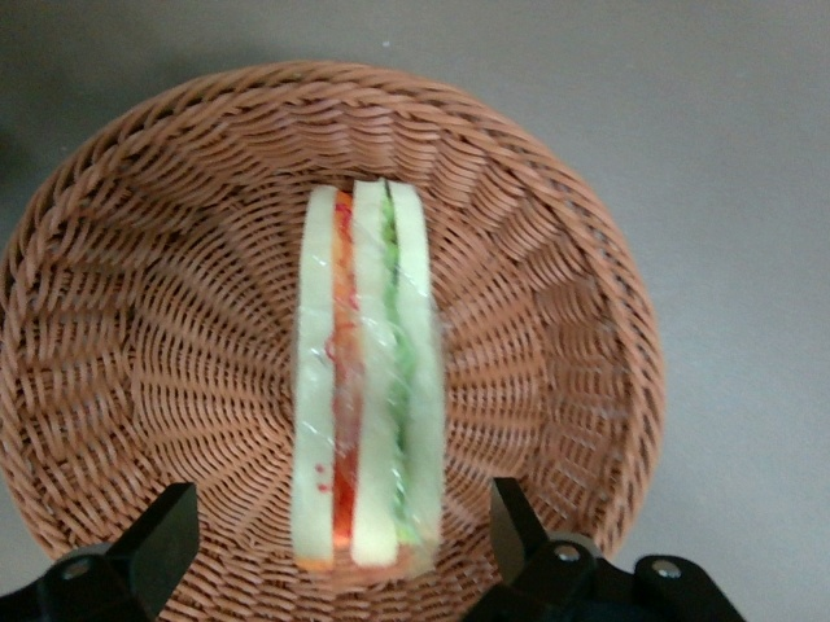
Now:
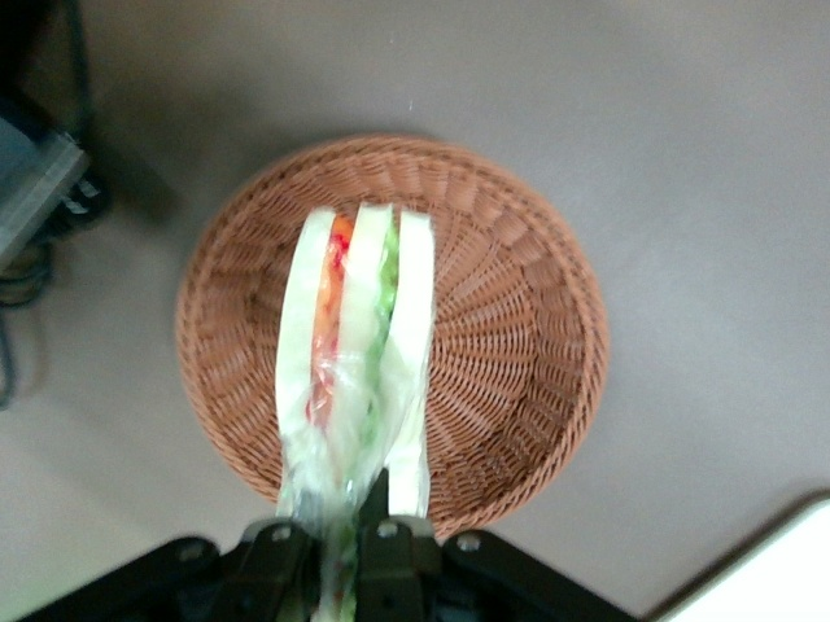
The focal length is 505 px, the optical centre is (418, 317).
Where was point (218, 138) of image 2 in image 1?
[90, 64]
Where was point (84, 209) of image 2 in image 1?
out of view
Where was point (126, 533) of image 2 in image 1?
out of view
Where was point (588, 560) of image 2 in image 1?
out of view
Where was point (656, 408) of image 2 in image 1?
[702, 500]
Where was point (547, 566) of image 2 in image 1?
on the gripper
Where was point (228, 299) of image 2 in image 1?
[83, 311]
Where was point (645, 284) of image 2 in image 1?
[700, 326]
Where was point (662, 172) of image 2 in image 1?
[735, 170]
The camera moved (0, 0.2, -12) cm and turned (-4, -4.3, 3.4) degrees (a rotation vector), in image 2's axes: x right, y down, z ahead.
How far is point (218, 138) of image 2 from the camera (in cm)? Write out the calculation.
Same point in image 1: (90, 64)
Lens distortion: small
Corrected for the turn = (90, 64) rotated by (4, 4.3, -3.4) degrees = (116, 50)
Disparity in x = 116 - 218 = -102 px
Pixels from centre = 116 - 418 = -302 px
Depth = (focal length * move right - pixels from centre * move ahead) / disparity = (505 * 0 - (-302) * (-12)) / (-102) = (0 - 3624) / (-102) = -3624 / (-102) = 35.5 cm
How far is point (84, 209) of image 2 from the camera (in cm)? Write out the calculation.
Same point in image 1: out of view, so can't triangulate
Depth by eye ≈ 35.1 cm
